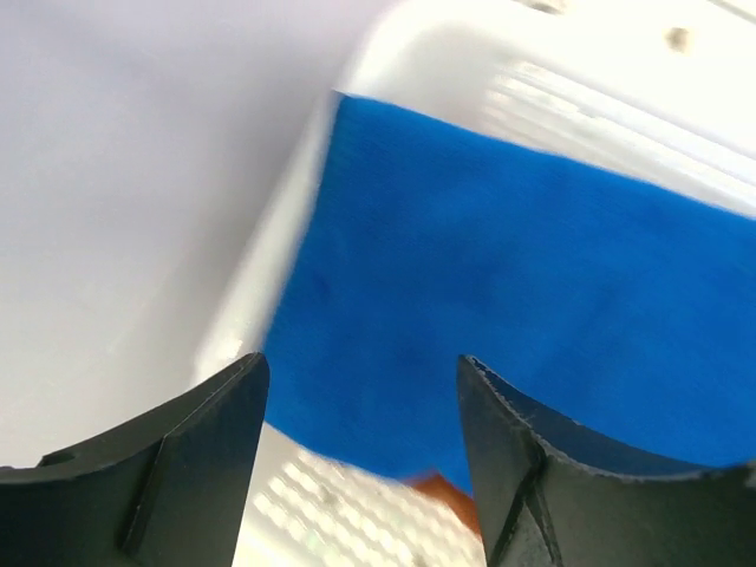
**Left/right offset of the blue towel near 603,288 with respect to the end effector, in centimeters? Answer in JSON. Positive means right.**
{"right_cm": 10.8}

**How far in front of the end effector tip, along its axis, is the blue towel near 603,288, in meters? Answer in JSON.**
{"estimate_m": 0.058}

